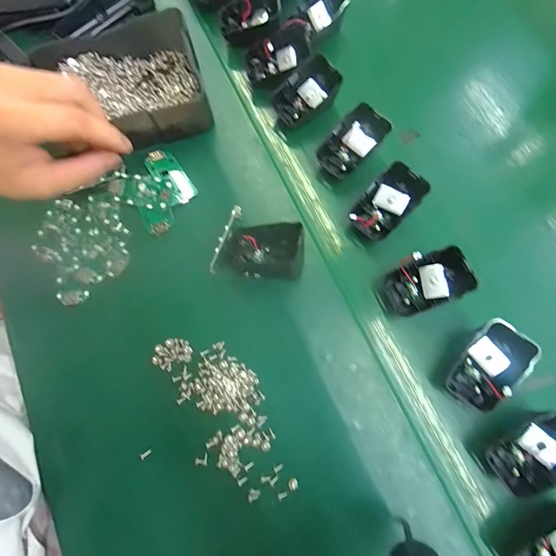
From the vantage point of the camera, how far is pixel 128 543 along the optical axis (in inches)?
11.87

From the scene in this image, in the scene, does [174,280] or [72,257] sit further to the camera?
[174,280]

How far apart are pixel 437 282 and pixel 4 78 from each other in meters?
0.346

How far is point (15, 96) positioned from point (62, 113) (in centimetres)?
2.5

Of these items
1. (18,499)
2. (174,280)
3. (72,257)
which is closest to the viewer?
(18,499)

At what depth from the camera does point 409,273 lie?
30.6cm

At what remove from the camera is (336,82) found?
33.1 centimetres

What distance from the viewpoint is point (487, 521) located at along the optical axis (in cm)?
28.3

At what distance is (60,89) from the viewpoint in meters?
0.224

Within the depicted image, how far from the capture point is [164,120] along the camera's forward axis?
319 millimetres

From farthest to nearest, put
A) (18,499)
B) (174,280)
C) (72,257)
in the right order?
(174,280) > (72,257) > (18,499)

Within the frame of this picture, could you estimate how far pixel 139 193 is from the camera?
0.332 meters

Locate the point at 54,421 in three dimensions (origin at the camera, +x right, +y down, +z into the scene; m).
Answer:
(-0.220, 0.141, 0.330)

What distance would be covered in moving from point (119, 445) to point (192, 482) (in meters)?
0.085

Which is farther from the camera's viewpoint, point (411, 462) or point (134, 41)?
point (134, 41)

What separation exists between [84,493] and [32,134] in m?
0.316

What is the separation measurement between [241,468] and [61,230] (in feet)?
0.925

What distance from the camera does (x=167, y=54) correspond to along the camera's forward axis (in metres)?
0.370

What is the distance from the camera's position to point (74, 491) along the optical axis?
1.043 feet

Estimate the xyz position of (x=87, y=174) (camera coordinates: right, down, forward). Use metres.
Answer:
(-0.150, -0.082, 0.264)

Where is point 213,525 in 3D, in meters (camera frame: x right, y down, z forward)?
(-0.059, 0.225, 0.305)

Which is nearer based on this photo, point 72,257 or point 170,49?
point 72,257

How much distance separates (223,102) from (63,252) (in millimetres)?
224
